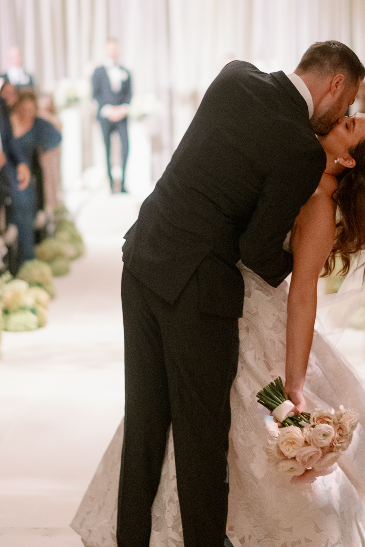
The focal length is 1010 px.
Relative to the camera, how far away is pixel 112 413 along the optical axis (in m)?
4.76

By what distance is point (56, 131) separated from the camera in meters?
7.88

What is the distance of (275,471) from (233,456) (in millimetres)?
131

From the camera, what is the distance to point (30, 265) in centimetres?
743

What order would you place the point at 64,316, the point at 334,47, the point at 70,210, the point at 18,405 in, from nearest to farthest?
the point at 334,47 → the point at 18,405 → the point at 64,316 → the point at 70,210

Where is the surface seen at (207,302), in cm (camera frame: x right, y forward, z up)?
(7, 269, -8)

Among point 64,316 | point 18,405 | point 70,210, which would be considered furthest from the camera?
point 70,210

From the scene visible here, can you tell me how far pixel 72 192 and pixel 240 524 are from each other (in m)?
10.5

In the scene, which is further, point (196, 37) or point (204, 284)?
point (196, 37)

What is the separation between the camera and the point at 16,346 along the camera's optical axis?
595 cm

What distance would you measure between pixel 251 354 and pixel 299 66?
0.83 m

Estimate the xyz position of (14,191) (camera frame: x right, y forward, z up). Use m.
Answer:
(-1.27, 7.63, 0.62)

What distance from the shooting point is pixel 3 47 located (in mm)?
12913

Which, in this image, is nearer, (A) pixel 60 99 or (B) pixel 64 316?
(B) pixel 64 316

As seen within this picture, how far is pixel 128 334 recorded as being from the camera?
2.85 metres

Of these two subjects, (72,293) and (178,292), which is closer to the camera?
(178,292)

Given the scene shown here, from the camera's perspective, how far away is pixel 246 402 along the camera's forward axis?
9.57 feet

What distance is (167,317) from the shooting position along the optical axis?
2.72 m

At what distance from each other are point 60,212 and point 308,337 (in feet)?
22.1

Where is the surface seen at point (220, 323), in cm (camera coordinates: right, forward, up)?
(10, 274, -13)

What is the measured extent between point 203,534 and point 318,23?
36.0 feet

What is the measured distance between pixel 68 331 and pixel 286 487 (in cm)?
357

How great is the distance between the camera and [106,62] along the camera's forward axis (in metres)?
12.5
